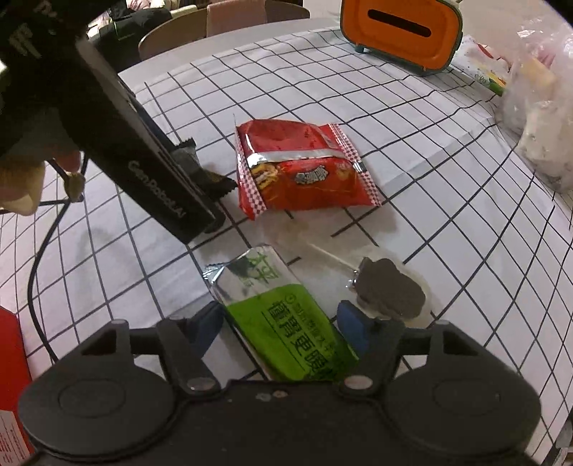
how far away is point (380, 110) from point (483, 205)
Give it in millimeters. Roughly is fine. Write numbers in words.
One hundred fifty-eight millimetres.

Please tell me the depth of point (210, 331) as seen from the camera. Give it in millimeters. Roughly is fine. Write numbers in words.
One hundred twenty-four millimetres.

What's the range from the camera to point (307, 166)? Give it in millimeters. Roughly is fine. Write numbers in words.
One hundred seventy-eight millimetres.

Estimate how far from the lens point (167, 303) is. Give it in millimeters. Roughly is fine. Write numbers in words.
One hundred sixty-eight millimetres.

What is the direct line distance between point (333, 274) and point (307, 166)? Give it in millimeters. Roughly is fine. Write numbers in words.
Seventy-six millimetres.

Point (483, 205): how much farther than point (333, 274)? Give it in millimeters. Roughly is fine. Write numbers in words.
Twenty-nine millimetres.

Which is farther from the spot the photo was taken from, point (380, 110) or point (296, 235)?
Point (380, 110).

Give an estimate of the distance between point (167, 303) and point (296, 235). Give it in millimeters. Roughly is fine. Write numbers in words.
One hundred three millimetres.

